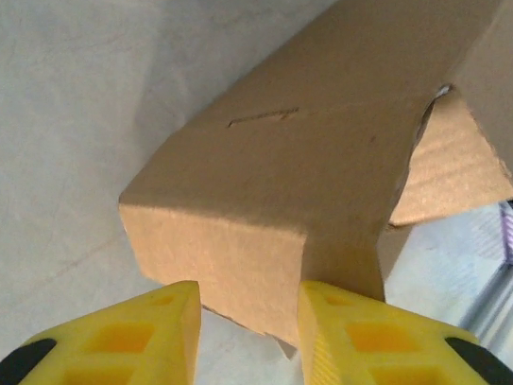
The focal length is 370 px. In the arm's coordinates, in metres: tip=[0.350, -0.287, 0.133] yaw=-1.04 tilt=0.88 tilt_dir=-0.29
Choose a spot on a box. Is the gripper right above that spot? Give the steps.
Box: pixel (274, 192)
Spot straight below the gripper: (95, 254)
Error right in the image ≈ 0.013 m
Error up in the image ≈ 0.027 m
Image right, in the arm's axes = (cos(yaw), sin(yaw)) = (cos(-1.04), sin(-1.04)) = (0.506, -0.862)
Image up, in the arm's axes = (-sin(yaw), cos(yaw)) = (0.862, 0.506)
Move = error right × image right + error up × image up = 0.013 × (0.506, -0.862) + 0.027 × (0.862, 0.506) = (0.030, 0.002) m
Goal = tip + move = (0.350, -0.287) + (0.030, 0.002) = (0.380, -0.285) m
Length of the move = √(0.030² + 0.002²) = 0.030 m
Lined up (within 0.02 m)? 0.030 ≥ 0.02, so no
